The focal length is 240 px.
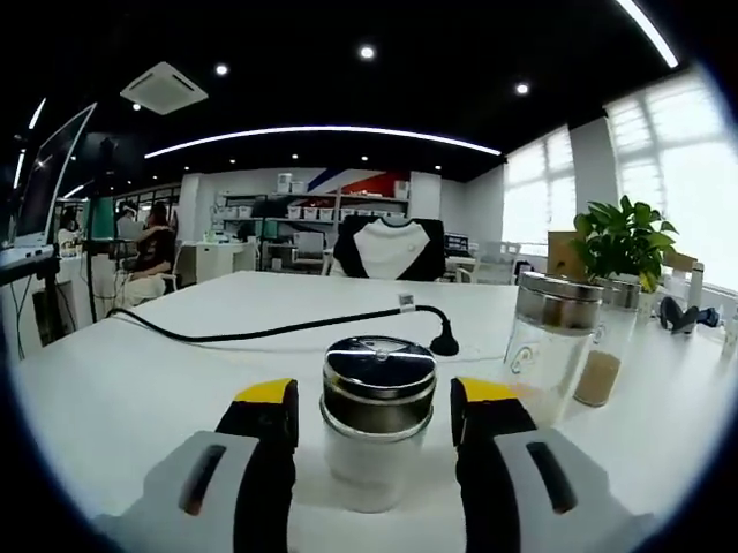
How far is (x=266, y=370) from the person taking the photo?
214 millimetres

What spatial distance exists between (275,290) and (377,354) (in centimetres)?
53.3

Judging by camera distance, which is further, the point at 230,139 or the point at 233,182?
the point at 233,182

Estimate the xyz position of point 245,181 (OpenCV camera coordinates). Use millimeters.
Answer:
(-3006, -2133, 4653)

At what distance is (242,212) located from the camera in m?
4.507

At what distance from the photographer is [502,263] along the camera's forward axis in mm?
2211

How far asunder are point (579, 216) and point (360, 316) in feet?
2.530

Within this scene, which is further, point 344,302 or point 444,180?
point 444,180

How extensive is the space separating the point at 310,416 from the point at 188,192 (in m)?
6.267

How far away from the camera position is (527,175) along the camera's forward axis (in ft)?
9.775

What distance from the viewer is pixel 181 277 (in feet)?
8.009

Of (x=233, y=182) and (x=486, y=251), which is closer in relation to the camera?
(x=486, y=251)

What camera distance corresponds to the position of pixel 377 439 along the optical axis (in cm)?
7.3

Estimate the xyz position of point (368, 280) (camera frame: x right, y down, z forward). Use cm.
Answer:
(-2.9, 2.0, 84.3)

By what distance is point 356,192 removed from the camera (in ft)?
16.149

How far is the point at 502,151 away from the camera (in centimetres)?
344.9

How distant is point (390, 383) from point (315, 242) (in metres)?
4.390
